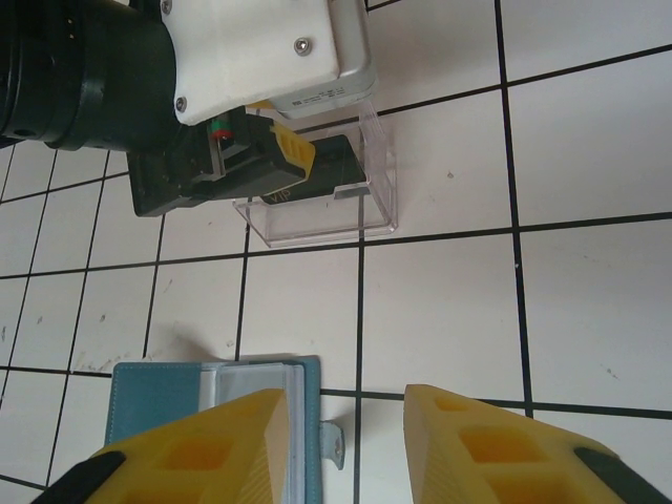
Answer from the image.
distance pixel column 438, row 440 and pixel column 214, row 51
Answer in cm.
14.7 cm.

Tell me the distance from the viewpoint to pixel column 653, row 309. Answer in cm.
21.0 cm.

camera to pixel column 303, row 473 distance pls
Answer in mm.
265 mm.

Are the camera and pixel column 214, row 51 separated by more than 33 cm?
No.

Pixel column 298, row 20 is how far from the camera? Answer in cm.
13.6 cm.

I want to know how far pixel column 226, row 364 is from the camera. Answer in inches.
12.2 in.

